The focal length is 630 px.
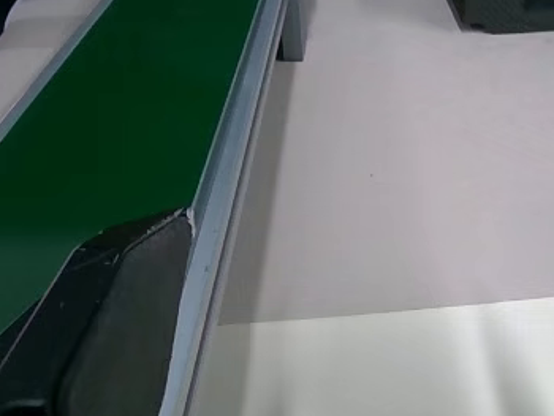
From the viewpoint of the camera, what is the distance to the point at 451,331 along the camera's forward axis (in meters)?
0.214

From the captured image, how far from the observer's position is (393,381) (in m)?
0.201

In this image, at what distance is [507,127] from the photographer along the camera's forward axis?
1.014 feet

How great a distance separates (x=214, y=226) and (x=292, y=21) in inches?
8.32

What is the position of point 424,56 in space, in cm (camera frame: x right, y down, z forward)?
(9.1, -9.3, 37.4)

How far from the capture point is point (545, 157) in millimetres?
288

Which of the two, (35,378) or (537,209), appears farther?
(537,209)

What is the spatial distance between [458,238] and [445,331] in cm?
5.1

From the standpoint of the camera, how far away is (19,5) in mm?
544

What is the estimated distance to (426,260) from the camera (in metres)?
0.243

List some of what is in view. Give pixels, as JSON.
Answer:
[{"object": "green conveyor belt", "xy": [81, 138]}]

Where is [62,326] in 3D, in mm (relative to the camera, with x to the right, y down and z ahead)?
(-23, 13, 69)

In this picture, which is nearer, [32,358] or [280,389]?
[32,358]

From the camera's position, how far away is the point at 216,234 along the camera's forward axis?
0.201 metres

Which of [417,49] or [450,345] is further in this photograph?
[417,49]

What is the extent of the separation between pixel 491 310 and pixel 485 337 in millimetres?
13

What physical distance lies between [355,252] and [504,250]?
0.060m

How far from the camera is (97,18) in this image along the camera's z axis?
1.169ft
